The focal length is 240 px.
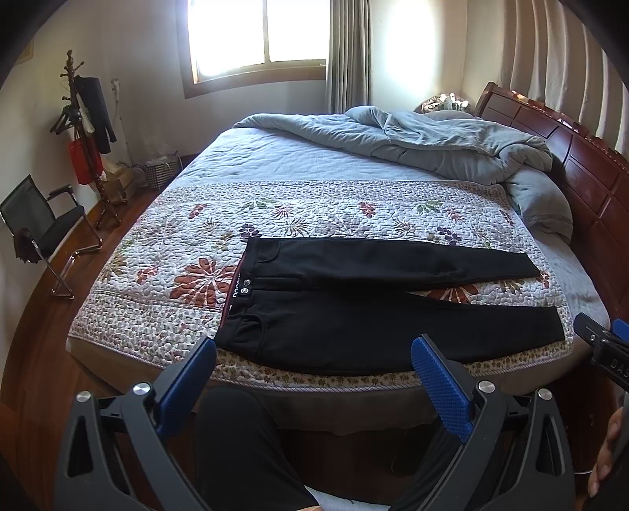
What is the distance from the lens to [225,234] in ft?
2.254

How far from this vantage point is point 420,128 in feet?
3.338

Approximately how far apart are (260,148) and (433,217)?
3.387ft

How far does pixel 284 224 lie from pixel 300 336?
1.266ft

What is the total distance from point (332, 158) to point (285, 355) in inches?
40.43

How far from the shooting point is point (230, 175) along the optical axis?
1.021 m

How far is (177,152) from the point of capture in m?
2.106

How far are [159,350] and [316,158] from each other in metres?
1.083

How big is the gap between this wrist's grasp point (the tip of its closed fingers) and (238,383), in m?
0.363

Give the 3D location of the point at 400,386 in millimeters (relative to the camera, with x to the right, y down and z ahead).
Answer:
(162, 226, 398)

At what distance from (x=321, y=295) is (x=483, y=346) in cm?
39.0

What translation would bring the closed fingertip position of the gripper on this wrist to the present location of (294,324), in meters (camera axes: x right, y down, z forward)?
(-0.041, 0.079, 0.346)

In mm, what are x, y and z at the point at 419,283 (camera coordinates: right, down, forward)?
(250, 37, 537)

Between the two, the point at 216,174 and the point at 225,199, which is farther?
the point at 216,174

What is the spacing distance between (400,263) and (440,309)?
0.519 feet

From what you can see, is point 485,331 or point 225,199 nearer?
point 485,331

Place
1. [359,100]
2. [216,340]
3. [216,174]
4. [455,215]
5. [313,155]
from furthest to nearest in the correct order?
1. [359,100]
2. [313,155]
3. [216,174]
4. [455,215]
5. [216,340]

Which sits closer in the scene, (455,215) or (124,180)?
(455,215)

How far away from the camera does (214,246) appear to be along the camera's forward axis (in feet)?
2.136

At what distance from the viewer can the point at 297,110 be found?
191.3 cm

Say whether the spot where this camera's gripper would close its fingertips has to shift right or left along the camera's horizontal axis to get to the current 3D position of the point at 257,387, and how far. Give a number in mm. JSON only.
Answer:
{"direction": "left", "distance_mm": 106}

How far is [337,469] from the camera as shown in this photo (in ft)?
1.981

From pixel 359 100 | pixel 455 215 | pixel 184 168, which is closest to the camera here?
pixel 455 215

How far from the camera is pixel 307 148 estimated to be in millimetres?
1237

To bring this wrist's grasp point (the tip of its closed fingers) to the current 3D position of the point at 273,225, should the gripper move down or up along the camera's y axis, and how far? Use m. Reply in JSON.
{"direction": "up", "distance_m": 0.165}

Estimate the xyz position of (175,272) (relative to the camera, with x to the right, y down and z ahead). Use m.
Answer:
(-0.373, 0.014, 0.573)

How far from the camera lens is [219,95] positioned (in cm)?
175.5
